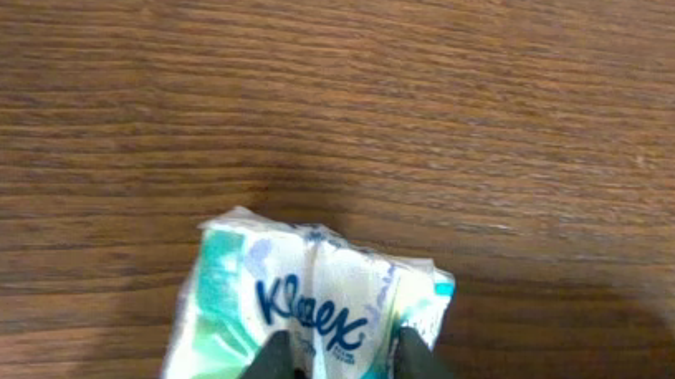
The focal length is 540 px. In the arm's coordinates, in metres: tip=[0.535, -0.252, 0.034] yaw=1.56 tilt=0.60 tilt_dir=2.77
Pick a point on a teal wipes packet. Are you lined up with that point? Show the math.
Teal wipes packet: at (283, 277)
Where the gripper would land if it went straight down: (344, 358)
Error right in the image ≈ -0.012 m
Error up in the image ≈ 0.015 m
Image right, in the arm's axes = (cos(yaw), sin(yaw)) = (cos(1.56), sin(1.56)) = (0.011, 1.000)
Image up, in the arm's axes = (-sin(yaw), cos(yaw)) = (-1.000, 0.011)
Move = error right × image right + error up × image up = -0.012 × (0.011, 1.000) + 0.015 × (-1.000, 0.011) = (-0.015, -0.012) m
Goal = tip + move = (0.535, -0.252) + (-0.015, -0.012) = (0.520, -0.264) m
Length of the move = √((-0.015)² + (-0.012)²) = 0.019 m
Lined up (within 0.02 m)? 0.019 < 0.02, so yes
